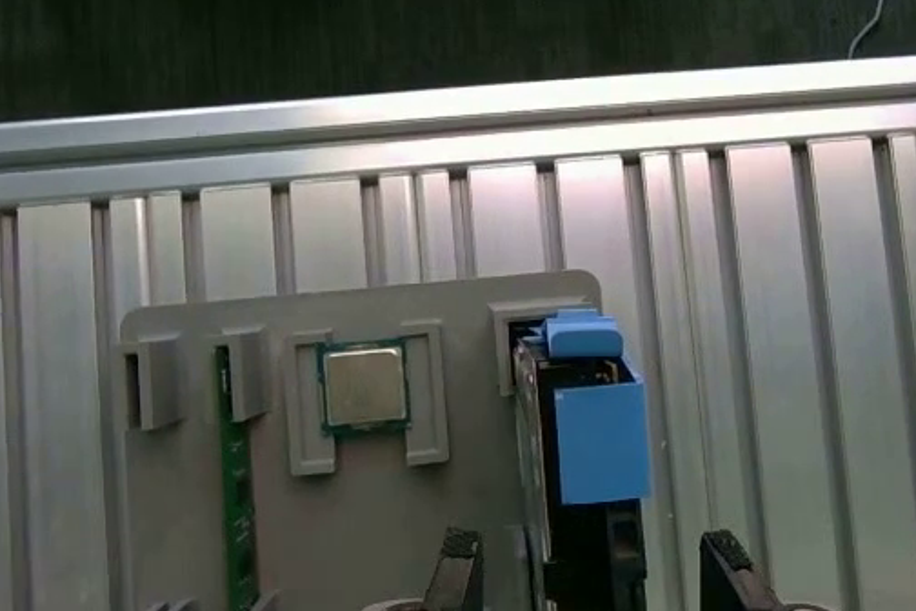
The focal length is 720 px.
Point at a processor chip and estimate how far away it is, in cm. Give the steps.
Pixel: (366, 386)
Endpoints: (360, 343), (367, 430)
Apparent span = sqrt((367 - 360)^2 + (430 - 343)^2) = 87 px
Real span: about 3.6 cm
Distance = focal length * real span / apparent span = 720 * 3.6 / 87 = 29.8 cm
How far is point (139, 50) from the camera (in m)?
1.129
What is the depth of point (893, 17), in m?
1.211
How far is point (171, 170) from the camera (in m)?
0.316
